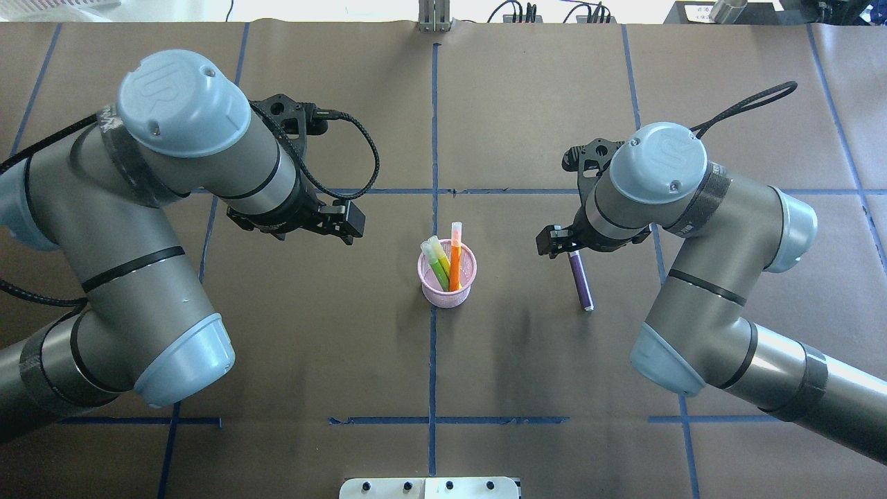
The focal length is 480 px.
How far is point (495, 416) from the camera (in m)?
0.760
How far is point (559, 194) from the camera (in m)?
0.894
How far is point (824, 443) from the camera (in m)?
0.756
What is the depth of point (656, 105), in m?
0.973
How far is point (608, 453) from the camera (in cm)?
74.0
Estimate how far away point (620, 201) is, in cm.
49.2
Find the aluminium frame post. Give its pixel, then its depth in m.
(434, 15), 0.992 m
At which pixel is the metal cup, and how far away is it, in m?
(724, 12), 1.072 m
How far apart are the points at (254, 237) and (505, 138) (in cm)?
50.0
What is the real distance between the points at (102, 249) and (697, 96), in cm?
103.2
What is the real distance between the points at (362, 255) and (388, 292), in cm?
8.4
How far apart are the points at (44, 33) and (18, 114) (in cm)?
20.8
